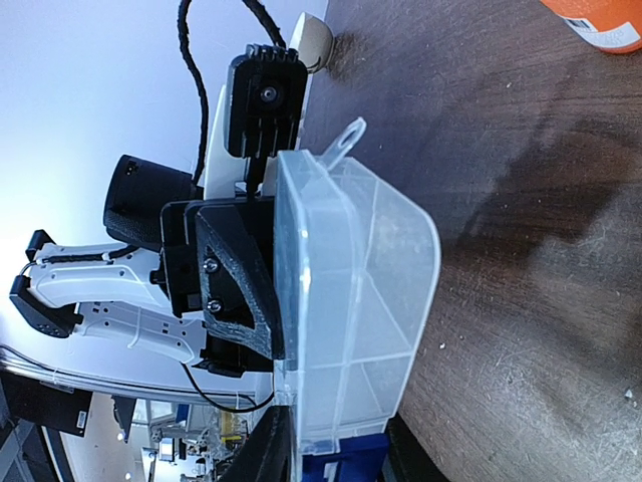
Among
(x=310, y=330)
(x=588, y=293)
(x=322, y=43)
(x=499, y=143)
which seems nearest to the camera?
(x=310, y=330)

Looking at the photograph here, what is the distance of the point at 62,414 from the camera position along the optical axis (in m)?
0.655

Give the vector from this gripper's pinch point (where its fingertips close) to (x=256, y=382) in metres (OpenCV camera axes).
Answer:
(-0.170, 0.291, 0.668)

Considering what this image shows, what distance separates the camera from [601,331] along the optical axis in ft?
0.331

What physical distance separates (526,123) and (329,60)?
458 millimetres

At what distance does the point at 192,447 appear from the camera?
3.385m

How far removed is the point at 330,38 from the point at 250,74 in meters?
0.452

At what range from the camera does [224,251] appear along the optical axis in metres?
0.131

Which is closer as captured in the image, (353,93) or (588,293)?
(588,293)

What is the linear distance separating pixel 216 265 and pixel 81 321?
34.7 centimetres

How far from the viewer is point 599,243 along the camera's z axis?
108 mm

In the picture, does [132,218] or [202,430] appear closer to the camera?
[132,218]

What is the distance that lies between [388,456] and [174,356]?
45.8cm

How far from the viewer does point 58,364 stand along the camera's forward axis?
620 mm

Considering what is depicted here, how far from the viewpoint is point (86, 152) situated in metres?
0.582

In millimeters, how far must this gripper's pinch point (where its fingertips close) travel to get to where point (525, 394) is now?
103

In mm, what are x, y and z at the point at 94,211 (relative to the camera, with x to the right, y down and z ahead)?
(-494, -58, 611)

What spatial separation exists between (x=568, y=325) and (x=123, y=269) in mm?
346

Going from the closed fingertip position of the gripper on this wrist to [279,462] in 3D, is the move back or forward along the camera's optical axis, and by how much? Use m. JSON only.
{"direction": "back", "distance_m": 0.023}

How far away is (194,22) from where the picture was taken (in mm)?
599

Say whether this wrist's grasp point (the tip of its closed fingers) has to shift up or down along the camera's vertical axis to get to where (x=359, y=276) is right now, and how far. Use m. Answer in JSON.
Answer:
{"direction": "up", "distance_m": 0.047}

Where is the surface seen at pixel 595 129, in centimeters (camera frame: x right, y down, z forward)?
(11.8, -4.8, 11.1)

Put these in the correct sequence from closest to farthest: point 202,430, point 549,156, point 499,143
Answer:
point 549,156
point 499,143
point 202,430

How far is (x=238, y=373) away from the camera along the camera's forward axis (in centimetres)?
49.4

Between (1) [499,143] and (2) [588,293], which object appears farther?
(1) [499,143]

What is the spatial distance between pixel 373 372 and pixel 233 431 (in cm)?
100.9

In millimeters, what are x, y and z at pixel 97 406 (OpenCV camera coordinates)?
(-2903, 2129, 3289)
